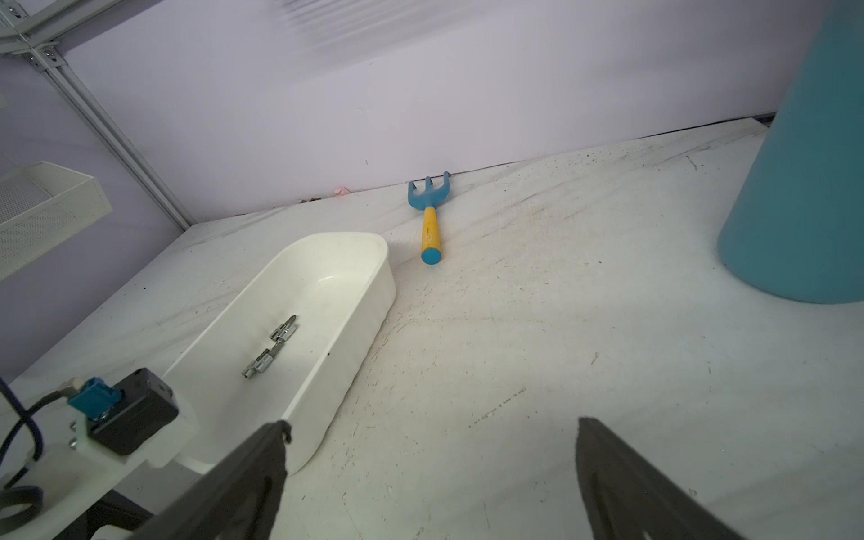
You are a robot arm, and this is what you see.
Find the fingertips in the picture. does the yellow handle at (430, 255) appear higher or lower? Higher.
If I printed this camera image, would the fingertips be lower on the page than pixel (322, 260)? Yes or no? Yes.
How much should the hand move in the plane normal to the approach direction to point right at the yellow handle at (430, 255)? 2 mm right, 73 mm down.
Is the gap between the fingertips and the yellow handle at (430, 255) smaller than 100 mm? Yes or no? No.
